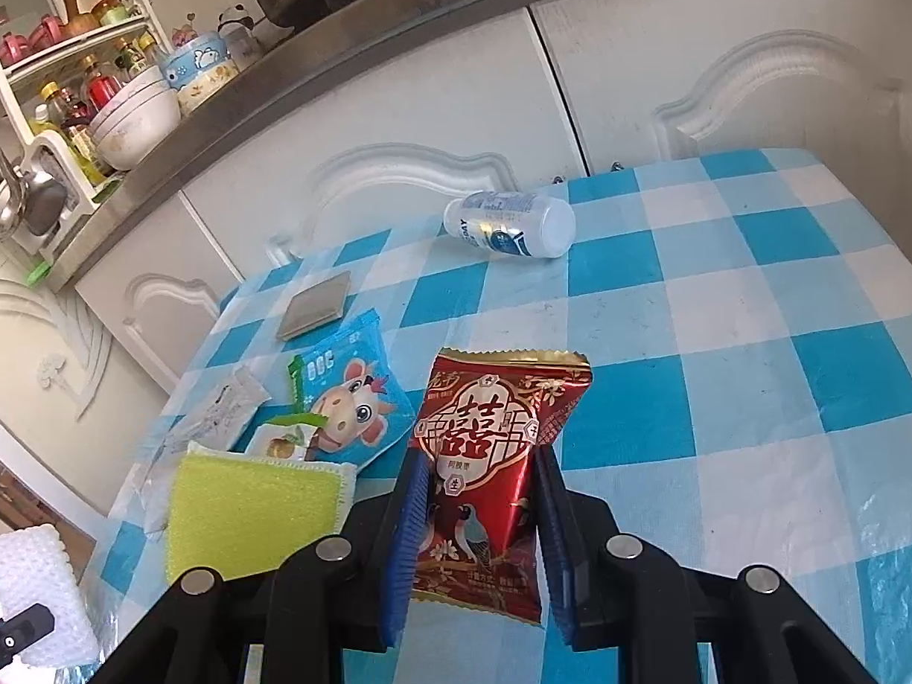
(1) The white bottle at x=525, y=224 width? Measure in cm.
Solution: It's about 4cm across.
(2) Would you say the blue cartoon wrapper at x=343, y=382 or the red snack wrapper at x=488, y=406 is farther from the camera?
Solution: Probably the blue cartoon wrapper.
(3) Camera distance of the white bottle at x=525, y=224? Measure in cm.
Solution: Estimated at 27cm.
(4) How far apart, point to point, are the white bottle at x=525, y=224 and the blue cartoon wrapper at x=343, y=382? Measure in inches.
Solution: ~6in
